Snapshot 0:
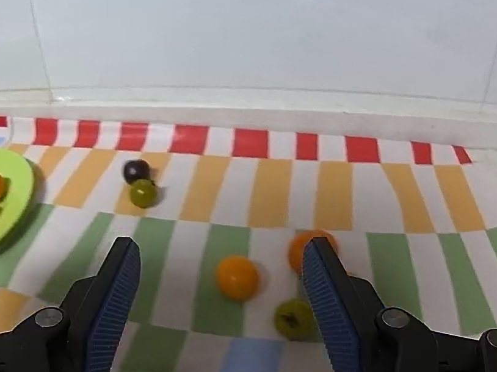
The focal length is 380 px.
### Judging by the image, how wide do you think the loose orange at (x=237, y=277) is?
32 mm

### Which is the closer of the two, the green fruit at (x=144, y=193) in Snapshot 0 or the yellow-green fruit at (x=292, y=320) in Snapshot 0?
the yellow-green fruit

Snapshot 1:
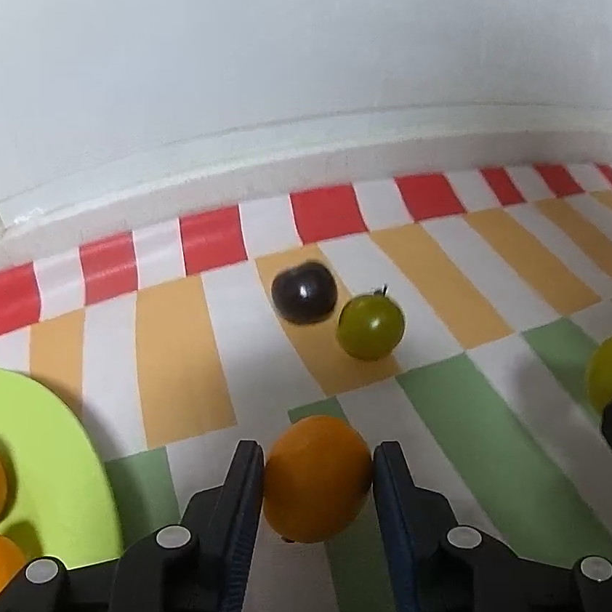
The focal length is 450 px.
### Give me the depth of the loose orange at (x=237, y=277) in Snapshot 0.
268 mm

